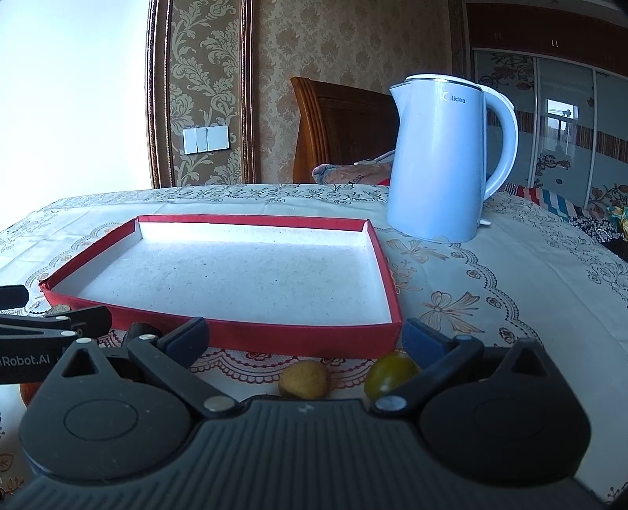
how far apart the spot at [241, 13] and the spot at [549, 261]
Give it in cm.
roughly 123.0 cm
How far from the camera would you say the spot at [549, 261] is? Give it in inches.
It's roughly 12.5 in from the lens.
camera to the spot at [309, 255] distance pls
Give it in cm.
It's about 32.9 cm away.
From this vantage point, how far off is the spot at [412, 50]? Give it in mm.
The camera is 1691 mm from the spot at [412, 50].
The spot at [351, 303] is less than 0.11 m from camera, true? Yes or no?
no
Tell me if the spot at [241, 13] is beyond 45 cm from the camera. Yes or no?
yes
